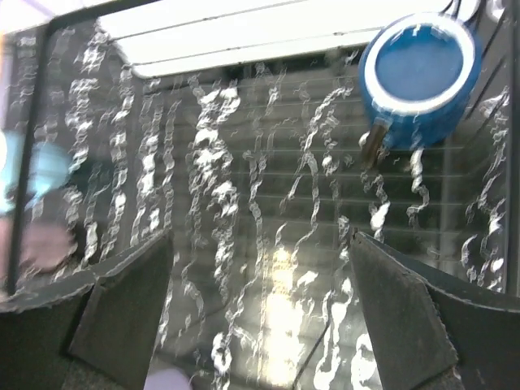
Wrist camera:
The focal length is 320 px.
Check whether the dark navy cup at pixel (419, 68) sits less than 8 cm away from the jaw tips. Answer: no
